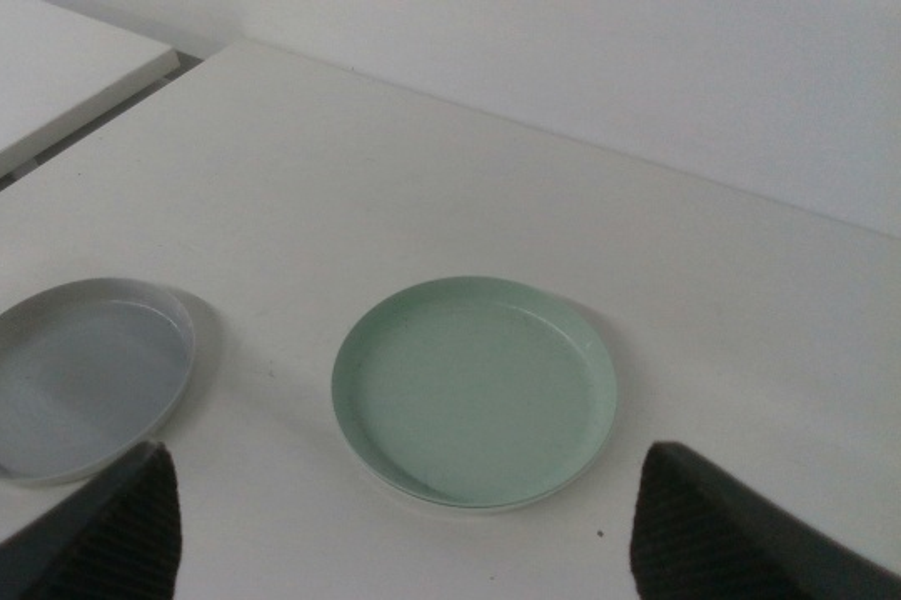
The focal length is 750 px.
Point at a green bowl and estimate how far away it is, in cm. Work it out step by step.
Position in the image: (473, 384)
Endpoints: (332, 392), (616, 392)
Size in the image = 616 - 332 = 284 px
True size ~ 18.3 cm
Depth = focal length * true size / size in the image = 750 * 18.3 / 284 = 48.3 cm
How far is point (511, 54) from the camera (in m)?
0.67
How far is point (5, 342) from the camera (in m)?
0.58
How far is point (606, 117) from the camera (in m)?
0.66
